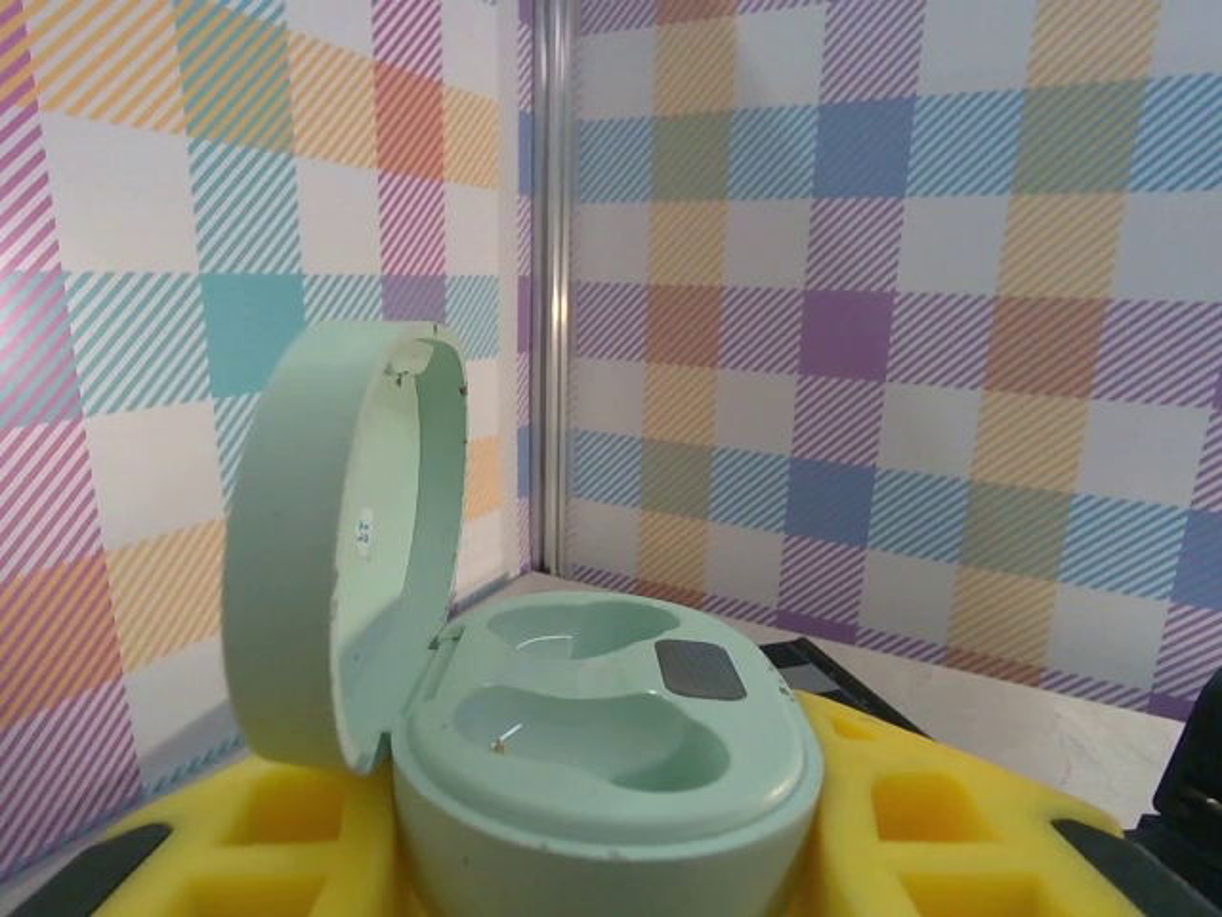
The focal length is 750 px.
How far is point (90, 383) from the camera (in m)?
0.463
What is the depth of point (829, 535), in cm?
80.4
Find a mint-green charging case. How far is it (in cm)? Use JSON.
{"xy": [604, 755], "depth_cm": 7.5}
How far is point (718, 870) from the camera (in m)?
0.061
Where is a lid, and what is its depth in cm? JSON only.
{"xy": [329, 486], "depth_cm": 6.1}
